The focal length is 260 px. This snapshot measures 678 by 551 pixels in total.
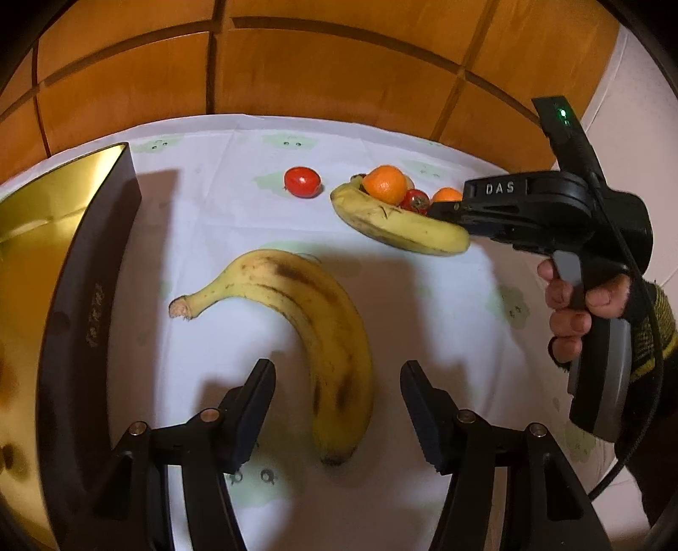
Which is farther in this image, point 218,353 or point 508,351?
point 508,351

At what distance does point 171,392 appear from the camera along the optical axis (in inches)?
4.06

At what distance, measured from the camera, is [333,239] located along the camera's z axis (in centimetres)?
18.9

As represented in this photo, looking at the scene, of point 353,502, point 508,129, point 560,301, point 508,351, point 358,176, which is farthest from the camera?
point 508,129

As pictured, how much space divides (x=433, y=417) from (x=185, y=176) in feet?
0.851

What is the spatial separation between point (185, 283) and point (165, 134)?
265 millimetres

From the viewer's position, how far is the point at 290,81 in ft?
0.925

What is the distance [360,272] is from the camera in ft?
0.582

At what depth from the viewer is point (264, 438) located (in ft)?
0.342

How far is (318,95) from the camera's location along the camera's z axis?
0.309m

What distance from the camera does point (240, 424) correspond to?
72mm

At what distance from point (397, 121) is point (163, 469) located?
493 mm

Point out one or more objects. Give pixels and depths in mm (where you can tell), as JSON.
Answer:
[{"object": "spotted banana", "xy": [305, 322], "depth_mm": 124}, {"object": "gold-lined black tray", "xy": [85, 271]}, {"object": "lone tomato", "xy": [302, 181], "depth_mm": 197}]

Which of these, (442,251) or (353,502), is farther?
(442,251)

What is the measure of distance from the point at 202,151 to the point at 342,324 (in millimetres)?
249

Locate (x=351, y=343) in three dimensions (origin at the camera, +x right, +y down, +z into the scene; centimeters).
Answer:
(0.7, 2.2, 11.7)

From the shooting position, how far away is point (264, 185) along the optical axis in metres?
0.209

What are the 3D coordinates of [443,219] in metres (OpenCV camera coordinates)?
(0.090, -0.063, 0.198)
